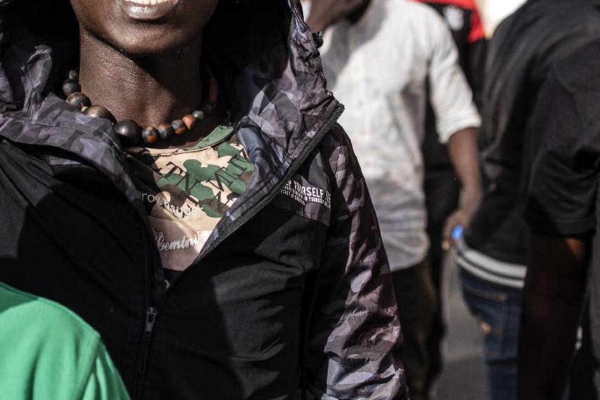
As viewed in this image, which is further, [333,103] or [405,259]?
[405,259]

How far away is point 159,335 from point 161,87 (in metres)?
0.48

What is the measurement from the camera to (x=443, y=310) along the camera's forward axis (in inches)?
261

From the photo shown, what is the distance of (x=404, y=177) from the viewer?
4694 mm

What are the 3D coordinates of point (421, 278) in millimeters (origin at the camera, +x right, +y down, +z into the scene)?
(475, 308, 4758)

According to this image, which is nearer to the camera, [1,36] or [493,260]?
[1,36]

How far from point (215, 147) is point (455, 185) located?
13.4 feet

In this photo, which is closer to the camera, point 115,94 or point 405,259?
point 115,94

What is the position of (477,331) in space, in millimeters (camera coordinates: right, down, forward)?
(1034, 766, 7160)

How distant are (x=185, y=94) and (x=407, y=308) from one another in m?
2.86

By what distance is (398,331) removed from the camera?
2.08 metres

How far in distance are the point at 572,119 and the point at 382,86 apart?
1.94 meters

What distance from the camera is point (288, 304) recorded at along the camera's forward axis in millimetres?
1906

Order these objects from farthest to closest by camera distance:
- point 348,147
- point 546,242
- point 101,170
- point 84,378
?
point 546,242 > point 348,147 > point 101,170 > point 84,378

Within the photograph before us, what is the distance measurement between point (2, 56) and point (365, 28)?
9.79 feet

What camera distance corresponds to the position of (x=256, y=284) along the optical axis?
185 centimetres

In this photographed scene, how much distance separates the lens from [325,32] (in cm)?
481

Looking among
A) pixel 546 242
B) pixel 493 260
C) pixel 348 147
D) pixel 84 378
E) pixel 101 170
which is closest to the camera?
pixel 84 378

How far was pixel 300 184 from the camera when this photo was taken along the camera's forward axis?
76.0 inches

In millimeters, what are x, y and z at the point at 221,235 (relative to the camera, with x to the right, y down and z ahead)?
(-121, 54, 1795)

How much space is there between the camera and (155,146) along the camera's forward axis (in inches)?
79.5

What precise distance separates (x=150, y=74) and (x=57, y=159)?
299mm

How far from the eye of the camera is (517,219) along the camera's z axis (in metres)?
3.98
